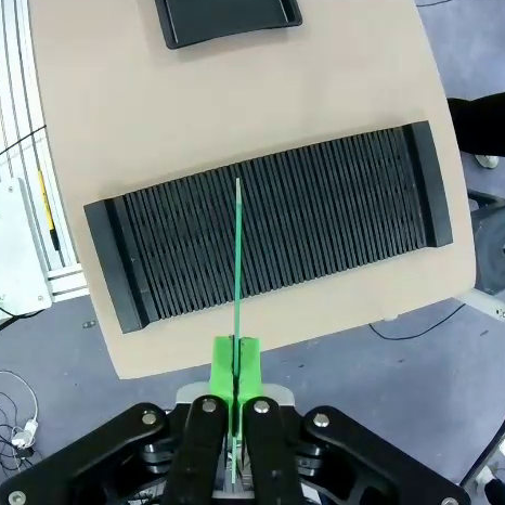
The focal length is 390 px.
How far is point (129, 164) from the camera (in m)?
0.512
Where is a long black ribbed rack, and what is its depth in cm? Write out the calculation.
Position in the image: (342, 204)
Endpoints: (254, 160), (289, 284)
Size in pixels = sqrt((289 - 254)**2 + (284 - 160)**2) = 129 px
True size ~ 17.4 cm
Depth = focal length * true size / size in pixels = 390 * 17.4 / 129 = 52.6 cm
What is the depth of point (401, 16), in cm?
48.6
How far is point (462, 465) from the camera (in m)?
1.680
